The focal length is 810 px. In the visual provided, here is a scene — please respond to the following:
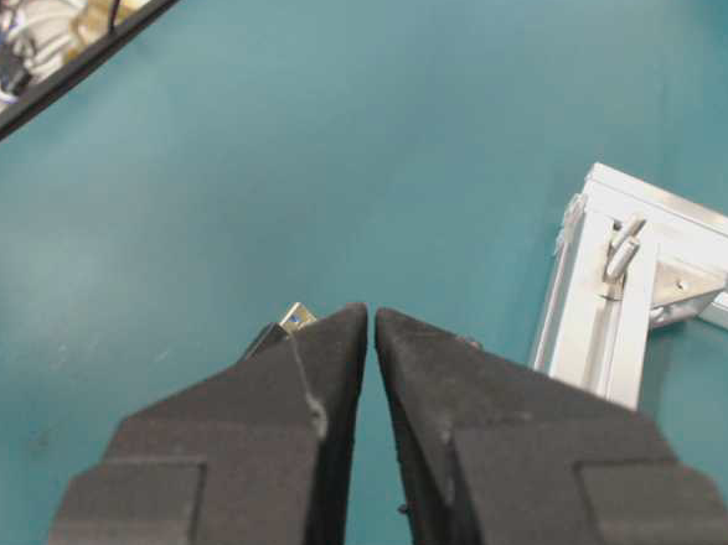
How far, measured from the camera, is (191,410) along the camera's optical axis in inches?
3.28

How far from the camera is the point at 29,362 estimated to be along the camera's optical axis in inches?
9.31

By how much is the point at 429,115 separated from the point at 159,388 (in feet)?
0.595

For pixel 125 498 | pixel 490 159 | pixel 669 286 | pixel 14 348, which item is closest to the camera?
pixel 125 498

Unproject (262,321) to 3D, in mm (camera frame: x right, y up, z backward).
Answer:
(-34, -16, -266)

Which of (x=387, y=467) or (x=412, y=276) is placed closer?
(x=387, y=467)

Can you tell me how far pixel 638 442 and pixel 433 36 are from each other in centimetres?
35.0

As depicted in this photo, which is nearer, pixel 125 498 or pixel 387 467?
pixel 125 498

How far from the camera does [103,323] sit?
0.824 ft

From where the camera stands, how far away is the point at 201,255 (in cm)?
27.8

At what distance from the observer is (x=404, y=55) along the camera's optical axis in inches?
15.14

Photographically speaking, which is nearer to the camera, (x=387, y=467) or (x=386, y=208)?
(x=387, y=467)

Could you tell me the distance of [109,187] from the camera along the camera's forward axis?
0.288m

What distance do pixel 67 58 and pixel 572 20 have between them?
26.4 cm

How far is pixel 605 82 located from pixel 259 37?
0.174 m

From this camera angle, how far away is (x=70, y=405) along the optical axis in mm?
231

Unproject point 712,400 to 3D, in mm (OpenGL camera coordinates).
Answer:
(126, -46, -290)

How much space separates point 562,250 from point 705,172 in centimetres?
11.4

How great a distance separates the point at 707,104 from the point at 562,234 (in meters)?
0.154

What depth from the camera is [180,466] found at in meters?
0.073

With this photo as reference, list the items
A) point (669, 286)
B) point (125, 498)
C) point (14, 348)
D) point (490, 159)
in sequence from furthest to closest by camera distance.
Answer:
1. point (490, 159)
2. point (669, 286)
3. point (14, 348)
4. point (125, 498)

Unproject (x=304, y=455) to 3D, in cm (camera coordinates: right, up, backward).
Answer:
(-0.6, -1.7, -7.4)

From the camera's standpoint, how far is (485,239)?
12.49 inches
